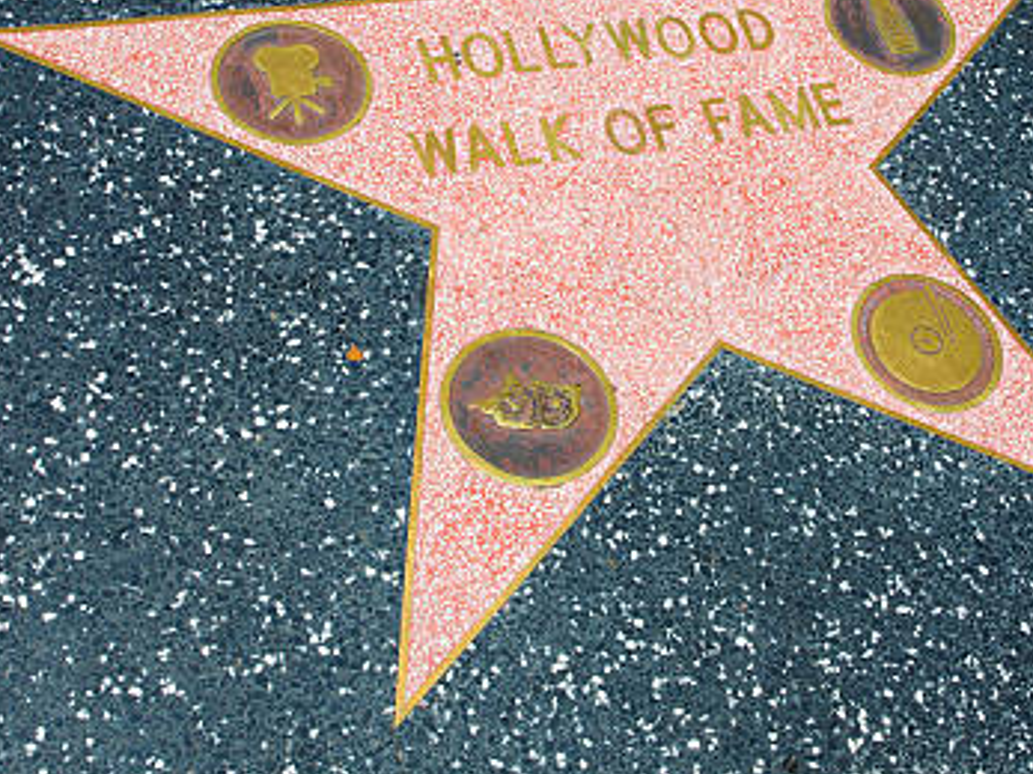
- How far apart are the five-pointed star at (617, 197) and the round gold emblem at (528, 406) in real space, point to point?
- about 6.3 in
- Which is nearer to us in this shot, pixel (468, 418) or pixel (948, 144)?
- pixel (468, 418)
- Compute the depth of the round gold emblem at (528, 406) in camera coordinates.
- about 41.8 in
